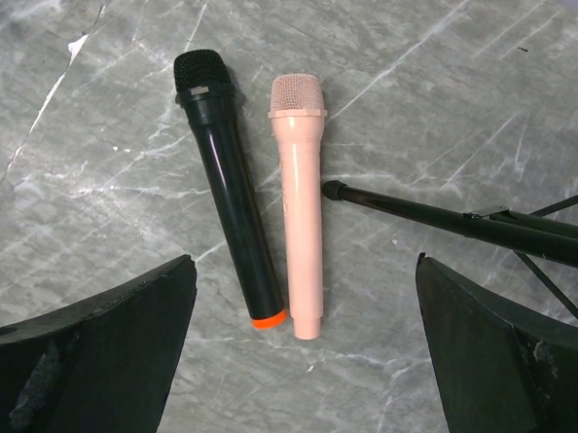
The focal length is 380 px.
Question: Q: how far are the fingertips from the black microphone?
Answer: 18.9 cm

